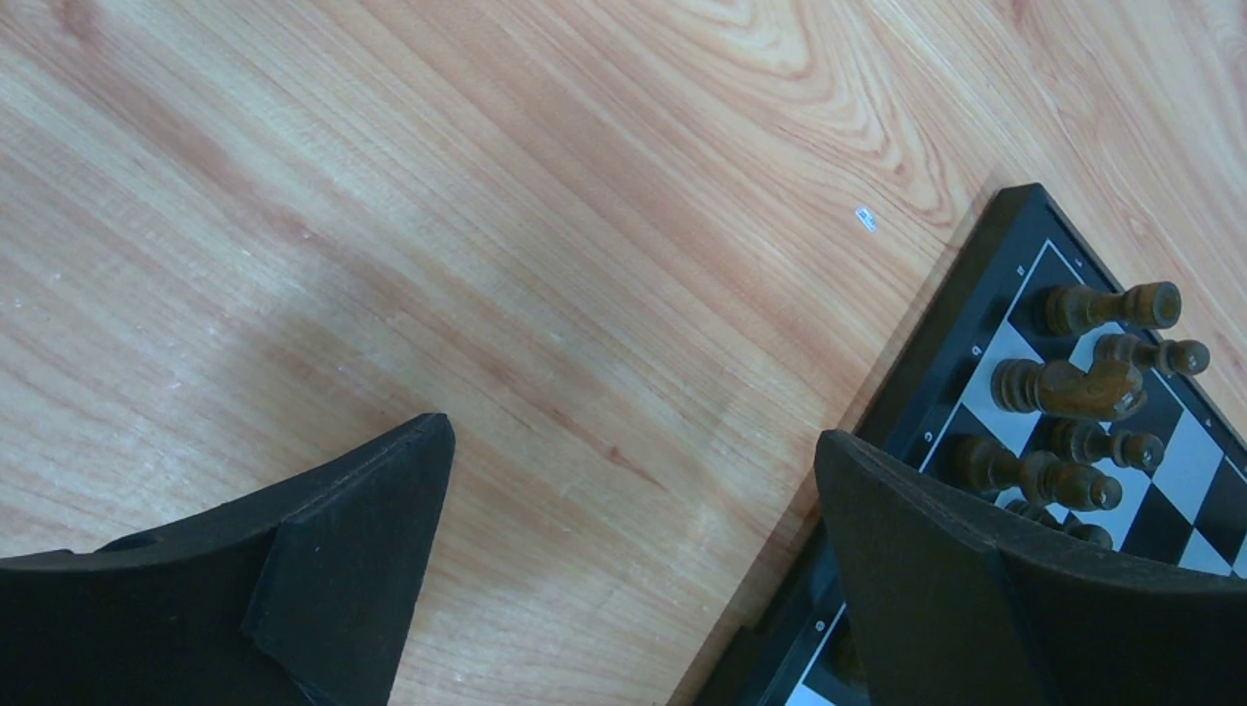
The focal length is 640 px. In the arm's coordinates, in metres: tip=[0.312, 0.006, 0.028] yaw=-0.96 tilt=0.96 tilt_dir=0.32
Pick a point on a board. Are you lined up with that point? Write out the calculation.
Board: pixel (1175, 522)
Where the gripper would land if it went straight down: (603, 431)
Gap right in the picture ≈ 0.218 m
Gap up in the picture ≈ -0.036 m
Picture right, in the arm's axes = (cos(yaw), sin(yaw)) = (cos(-0.96), sin(-0.96)) = (0.574, -0.819)
Picture up, in the arm's axes = (-sin(yaw), cos(yaw)) = (0.819, 0.574)
Move = gap right * picture right + gap up * picture up = 0.218 * (0.574, -0.819) + (-0.036) * (0.819, 0.574) = (0.096, -0.199) m
Goal = tip + move = (0.312, 0.006) + (0.096, -0.199) = (0.408, -0.193) m
Length of the move = sqrt(0.096^2 + (-0.199)^2) = 0.221 m
Lined up (within 0.02 m)? 0.221 >= 0.02, so no
